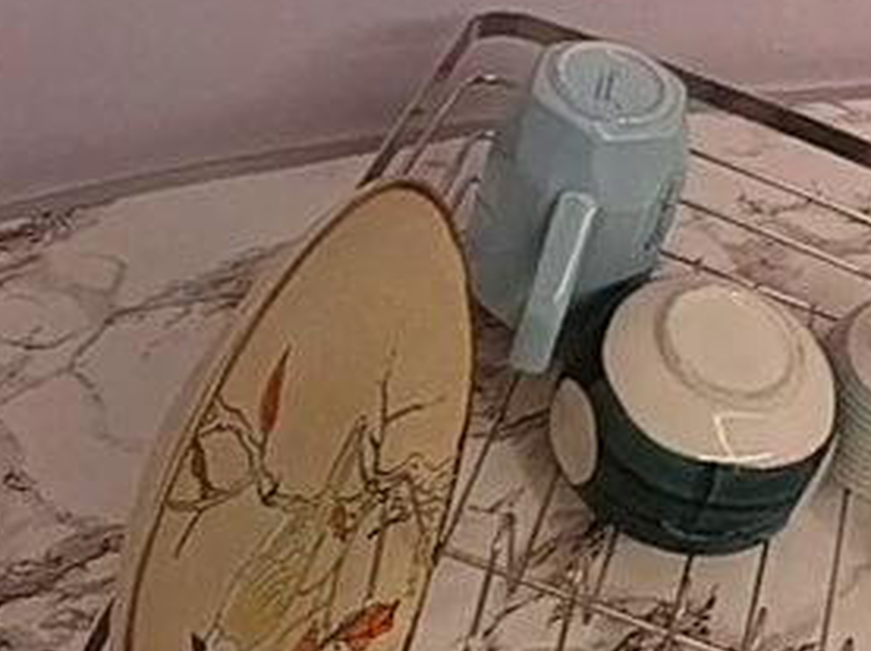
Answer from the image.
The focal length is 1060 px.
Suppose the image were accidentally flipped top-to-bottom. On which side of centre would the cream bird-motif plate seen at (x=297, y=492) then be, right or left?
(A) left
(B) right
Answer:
(A)
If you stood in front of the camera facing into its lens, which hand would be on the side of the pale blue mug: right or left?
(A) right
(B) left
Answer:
(B)
